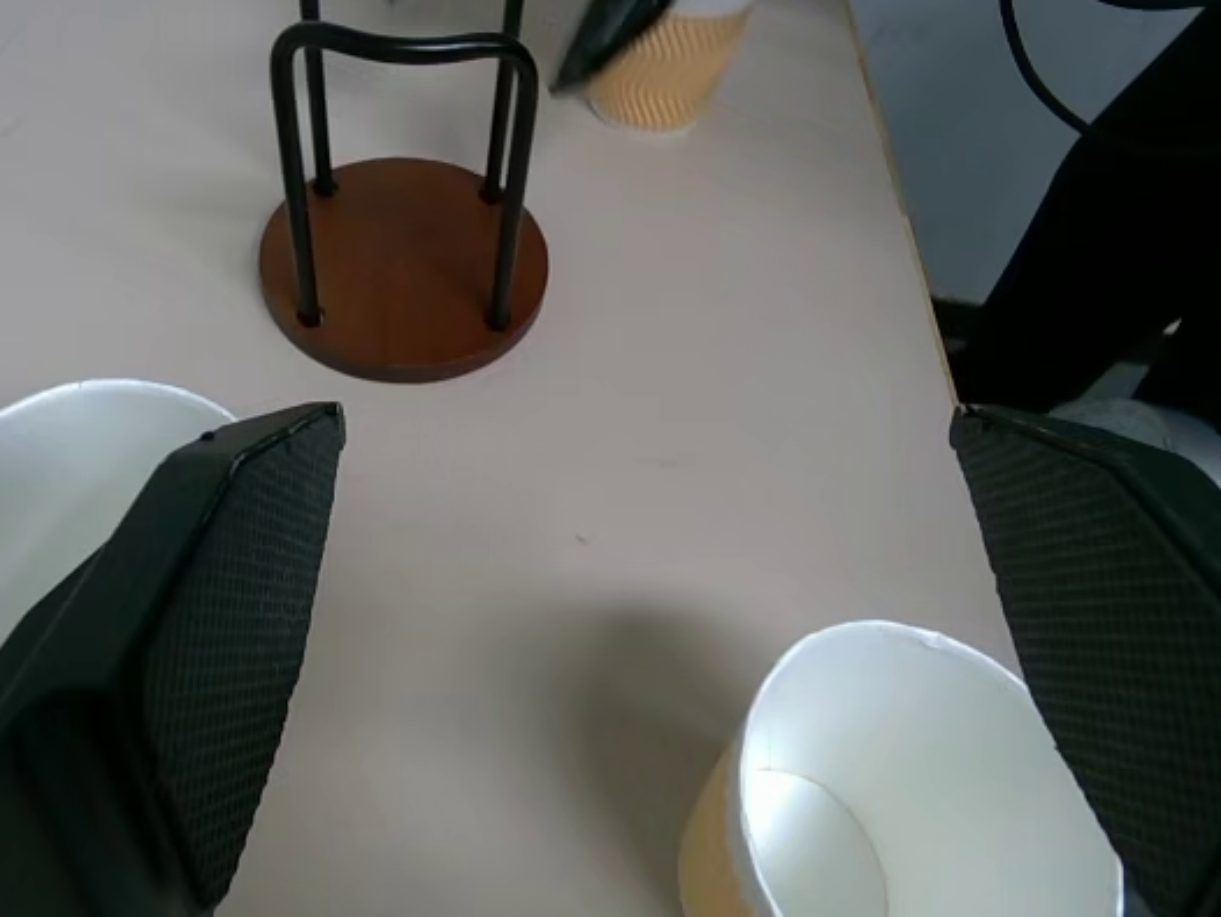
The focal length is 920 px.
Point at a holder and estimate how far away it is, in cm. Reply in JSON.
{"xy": [400, 233], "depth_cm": 33.9}
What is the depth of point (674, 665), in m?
0.27
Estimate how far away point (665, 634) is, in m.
0.27
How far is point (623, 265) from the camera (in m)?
0.35
